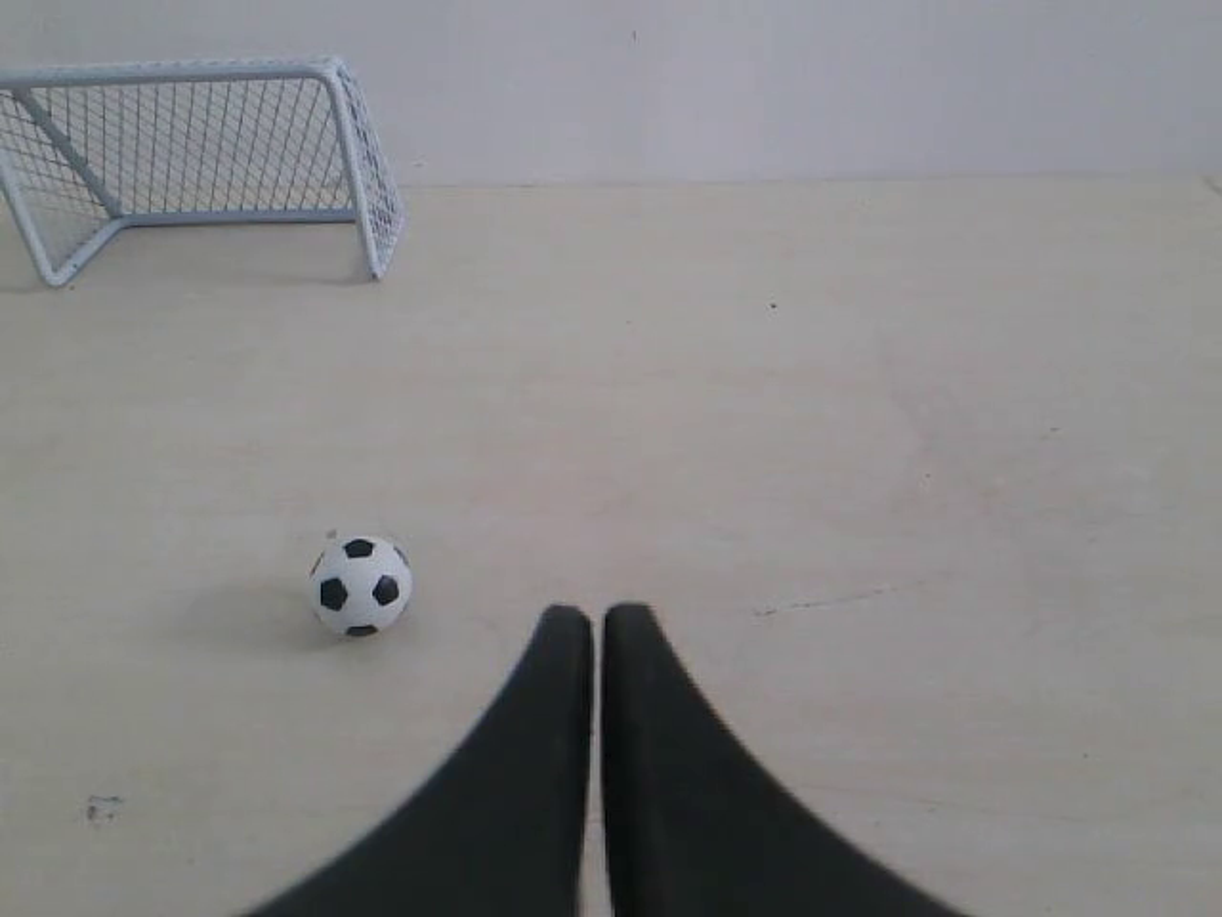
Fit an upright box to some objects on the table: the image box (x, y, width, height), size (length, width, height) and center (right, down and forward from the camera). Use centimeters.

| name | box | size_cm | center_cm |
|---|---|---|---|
| black and white ball | [309, 537, 103, 101] | [3.2, 2.3, 3.3] | [-8.7, 5.1, 33.7] |

